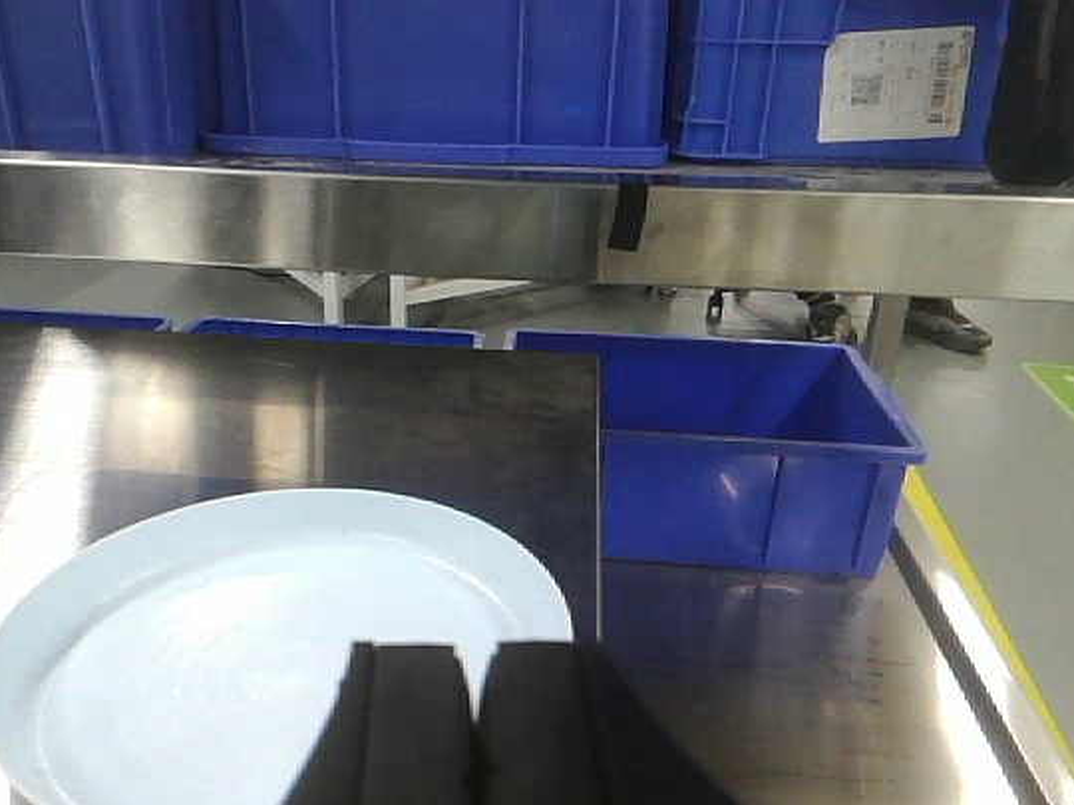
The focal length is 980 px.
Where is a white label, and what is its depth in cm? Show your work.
Position in the image: (892, 84)
Edges: (822, 87), (969, 81)
Span in pixels = √((969 - 822)² + (87 - 81)²) = 147 px
Actual span ≈ 9.6 cm
Depth = focal length · actual span / span in pixels = 980 · 9.6 / 147 = 64.0 cm
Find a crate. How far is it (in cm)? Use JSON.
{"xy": [748, 102], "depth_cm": 69.8}
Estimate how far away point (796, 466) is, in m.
1.02
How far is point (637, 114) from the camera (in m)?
0.70
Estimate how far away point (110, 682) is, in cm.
32.0
